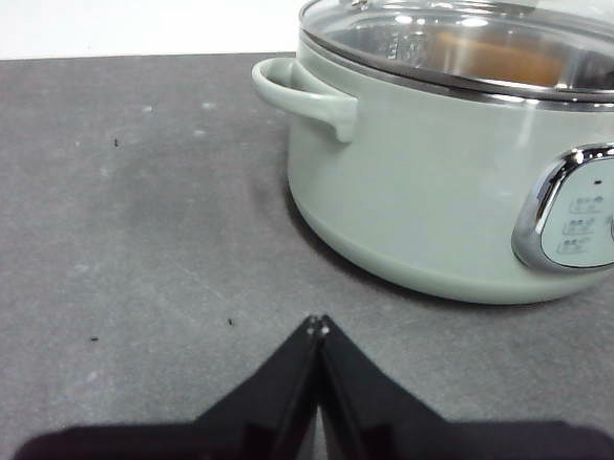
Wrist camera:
Next, the distance between the surface at (472, 417) and the pot seen at (435, 193). Reply in plain English. Answer: Looks like 112 mm.
The surface at (450, 87) is how far from the camera? Reply in plain English. Answer: 213 mm.
dist the surface at (12, 263) to the surface at (231, 319)? Reply in plain English. Answer: roughly 150 mm
